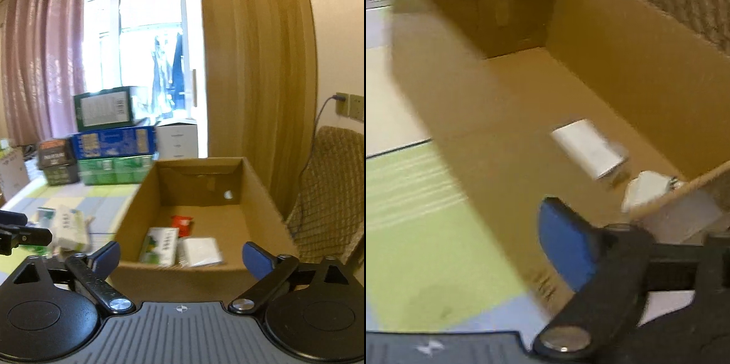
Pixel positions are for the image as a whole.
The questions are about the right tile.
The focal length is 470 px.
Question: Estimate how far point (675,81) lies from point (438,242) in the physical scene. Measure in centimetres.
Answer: That's roughly 26.2 cm.

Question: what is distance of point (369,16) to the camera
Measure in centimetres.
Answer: About 55.3 cm from the camera.

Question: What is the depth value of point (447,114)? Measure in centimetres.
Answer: Estimated at 36.5 cm.

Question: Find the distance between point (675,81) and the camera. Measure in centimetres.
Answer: Roughly 43.5 cm from the viewpoint.

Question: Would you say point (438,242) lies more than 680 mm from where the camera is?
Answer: no

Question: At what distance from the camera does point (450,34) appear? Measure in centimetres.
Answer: 31.9 cm, roughly.

